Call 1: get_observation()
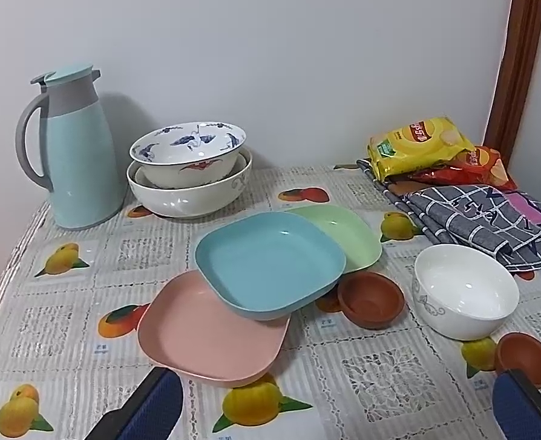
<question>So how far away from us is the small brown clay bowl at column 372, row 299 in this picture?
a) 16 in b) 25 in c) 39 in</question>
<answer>a</answer>
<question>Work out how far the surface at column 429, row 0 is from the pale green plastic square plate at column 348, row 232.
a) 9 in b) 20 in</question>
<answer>b</answer>
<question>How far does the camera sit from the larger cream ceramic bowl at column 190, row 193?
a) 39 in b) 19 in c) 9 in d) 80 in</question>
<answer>b</answer>
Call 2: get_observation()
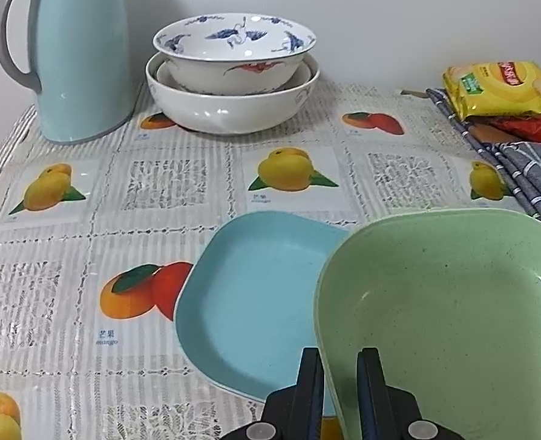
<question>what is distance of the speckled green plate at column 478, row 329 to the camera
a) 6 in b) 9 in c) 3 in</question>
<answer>a</answer>
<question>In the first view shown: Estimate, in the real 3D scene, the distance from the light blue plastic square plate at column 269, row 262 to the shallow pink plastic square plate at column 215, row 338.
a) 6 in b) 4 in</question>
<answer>b</answer>
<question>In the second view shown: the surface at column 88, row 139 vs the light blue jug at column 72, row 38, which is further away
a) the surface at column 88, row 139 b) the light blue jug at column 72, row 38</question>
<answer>a</answer>
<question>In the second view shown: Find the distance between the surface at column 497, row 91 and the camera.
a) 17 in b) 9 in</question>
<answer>a</answer>
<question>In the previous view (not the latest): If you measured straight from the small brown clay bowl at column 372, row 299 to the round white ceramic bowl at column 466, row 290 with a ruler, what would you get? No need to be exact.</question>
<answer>5 in</answer>
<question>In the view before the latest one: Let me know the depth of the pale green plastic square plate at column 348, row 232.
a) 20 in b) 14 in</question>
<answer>a</answer>
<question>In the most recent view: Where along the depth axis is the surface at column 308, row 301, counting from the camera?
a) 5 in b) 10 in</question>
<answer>b</answer>
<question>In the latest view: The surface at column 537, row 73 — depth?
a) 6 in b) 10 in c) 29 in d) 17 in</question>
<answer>d</answer>
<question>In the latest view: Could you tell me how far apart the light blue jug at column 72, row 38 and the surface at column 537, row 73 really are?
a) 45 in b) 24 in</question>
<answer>b</answer>
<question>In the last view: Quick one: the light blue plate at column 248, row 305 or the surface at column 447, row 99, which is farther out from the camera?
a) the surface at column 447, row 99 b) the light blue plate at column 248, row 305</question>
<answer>a</answer>
